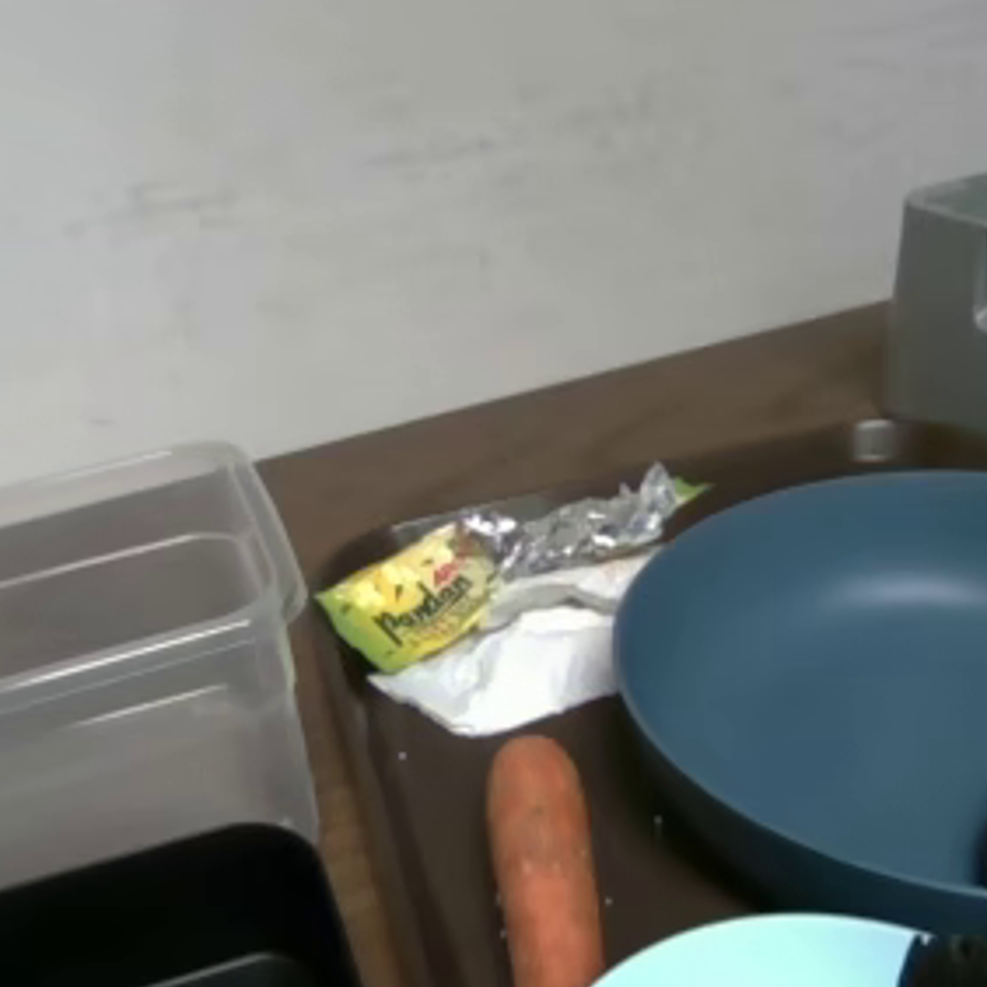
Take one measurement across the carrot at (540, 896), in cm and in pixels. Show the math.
Real span ≈ 2.4 cm
Edge pixels: (502, 902), (596, 888)
Span in the image = √((596 - 502)² + (902 - 888)²) = 95 px
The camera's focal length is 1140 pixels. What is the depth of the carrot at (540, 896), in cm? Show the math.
Distance = focal length · real span / span in the image = 1140 · 2.4 / 95 = 28.8 cm
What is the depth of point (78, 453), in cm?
60.3
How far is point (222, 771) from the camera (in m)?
0.312
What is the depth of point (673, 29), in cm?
59.0
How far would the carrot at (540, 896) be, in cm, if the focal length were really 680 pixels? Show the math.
Distance = focal length · real span / span in the image = 680 · 2.4 / 95 = 17.2 cm
